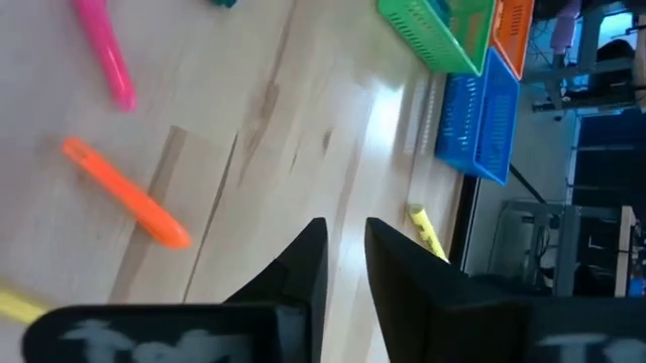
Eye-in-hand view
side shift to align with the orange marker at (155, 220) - left by 0.109 m
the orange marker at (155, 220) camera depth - 0.194 m
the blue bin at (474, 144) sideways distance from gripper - right by 0.166 m
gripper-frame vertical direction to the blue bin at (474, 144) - down
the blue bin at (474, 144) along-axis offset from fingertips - 0.272 m
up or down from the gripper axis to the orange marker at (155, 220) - down
